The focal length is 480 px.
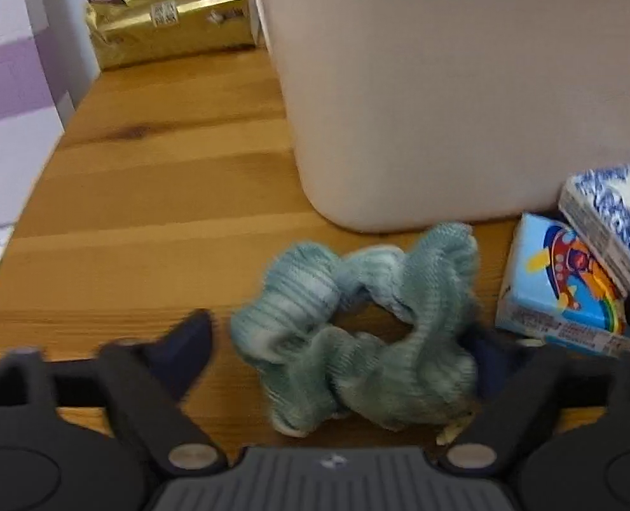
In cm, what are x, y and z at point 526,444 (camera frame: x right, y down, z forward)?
(3.4, 3.2, 6.8)

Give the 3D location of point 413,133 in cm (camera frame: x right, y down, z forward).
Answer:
(3.4, -4.2, 15.9)

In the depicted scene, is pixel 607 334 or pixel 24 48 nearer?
pixel 607 334

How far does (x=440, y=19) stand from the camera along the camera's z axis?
12.1 cm

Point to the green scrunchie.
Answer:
(364, 330)

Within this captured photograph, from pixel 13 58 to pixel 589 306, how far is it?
23.17 inches

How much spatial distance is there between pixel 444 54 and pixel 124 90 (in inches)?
10.55

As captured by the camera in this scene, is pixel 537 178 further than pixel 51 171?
No

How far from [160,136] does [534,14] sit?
0.22 meters

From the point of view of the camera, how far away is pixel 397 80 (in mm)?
140

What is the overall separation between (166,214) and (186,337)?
12.0 cm

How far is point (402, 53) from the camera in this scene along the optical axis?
0.13m

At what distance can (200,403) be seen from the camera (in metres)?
0.16

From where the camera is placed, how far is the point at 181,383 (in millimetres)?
117

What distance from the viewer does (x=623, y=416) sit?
6.3 centimetres

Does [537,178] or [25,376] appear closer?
[25,376]

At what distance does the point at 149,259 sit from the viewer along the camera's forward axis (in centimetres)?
21.1

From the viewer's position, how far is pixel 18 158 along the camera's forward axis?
1.736ft
